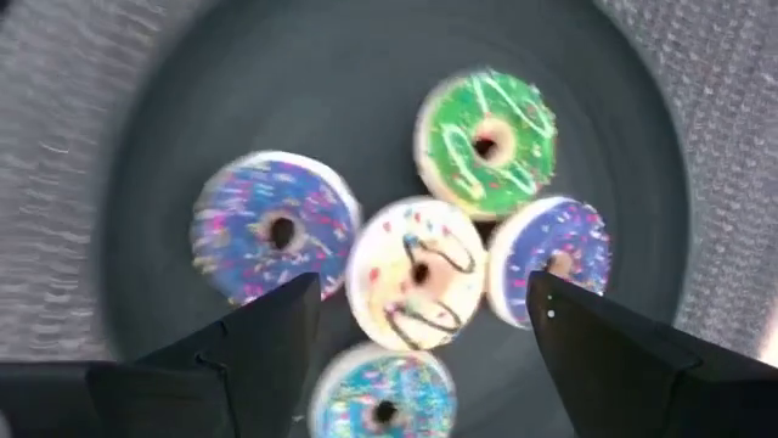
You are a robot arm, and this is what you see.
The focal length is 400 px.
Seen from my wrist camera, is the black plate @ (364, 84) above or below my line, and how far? Up by 54 millimeters
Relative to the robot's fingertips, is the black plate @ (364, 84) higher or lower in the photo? Higher
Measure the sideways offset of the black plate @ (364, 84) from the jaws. Left by 19 millimeters
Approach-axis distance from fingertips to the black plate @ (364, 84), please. Roughly 38 millimeters
